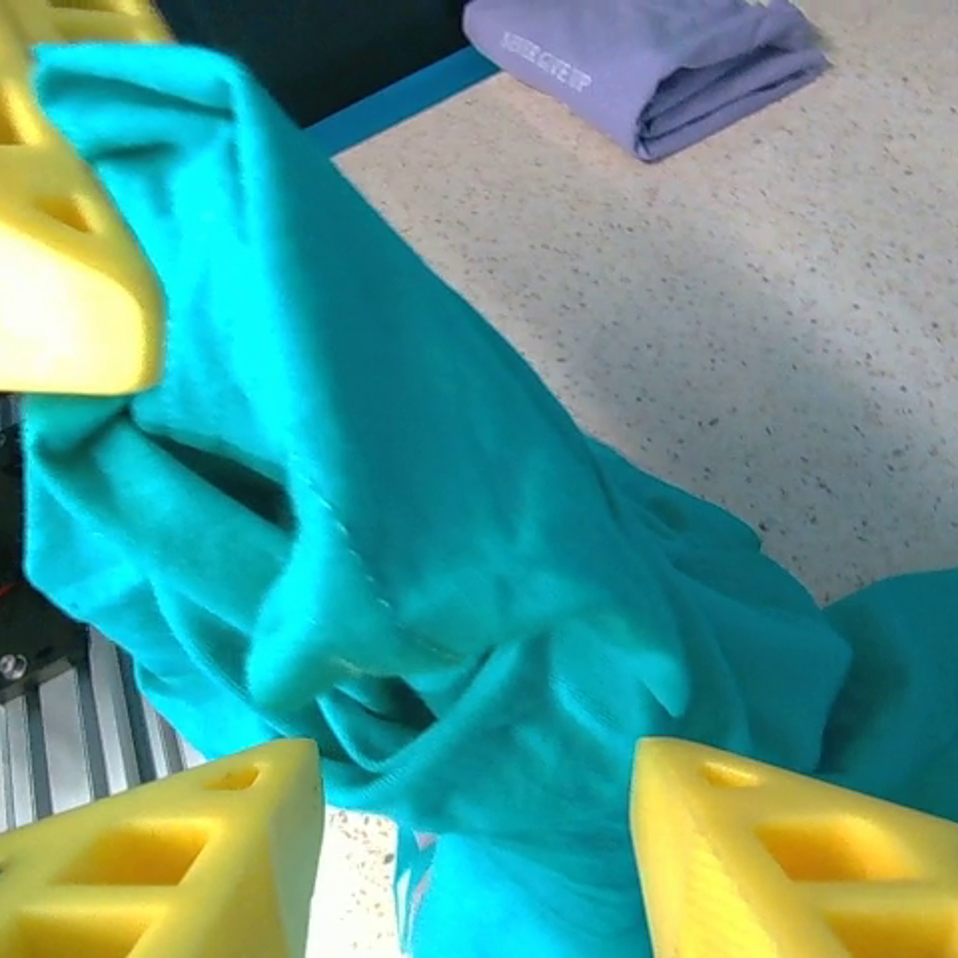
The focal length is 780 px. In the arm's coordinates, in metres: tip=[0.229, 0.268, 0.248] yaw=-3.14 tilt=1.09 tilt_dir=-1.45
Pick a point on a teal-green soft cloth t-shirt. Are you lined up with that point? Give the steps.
Teal-green soft cloth t-shirt: at (348, 537)
Where the gripper would land if lowered straight down: (617, 954)
Offset right in the image ≈ -0.004 m
Offset up in the image ≈ 0.011 m
Image right, in the arm's axes = (cos(yaw), sin(yaw)) = (cos(-3.14), sin(-3.14)) = (-1.000, -0.002)
Image up, in the arm's axes = (-sin(yaw), cos(yaw)) = (0.002, -1.000)
Move = offset right × image right + offset up × image up = -0.004 × (-1.000, -0.002) + 0.011 × (0.002, -1.000) = (0.004, -0.011) m
Goal = tip + move = (0.229, 0.268) + (0.004, -0.011) = (0.233, 0.257) m
Length of the move = √(0.004² + (-0.011)²) = 0.012 m
Lined up (within 0.02 m)? 0.012 < 0.02, so yes
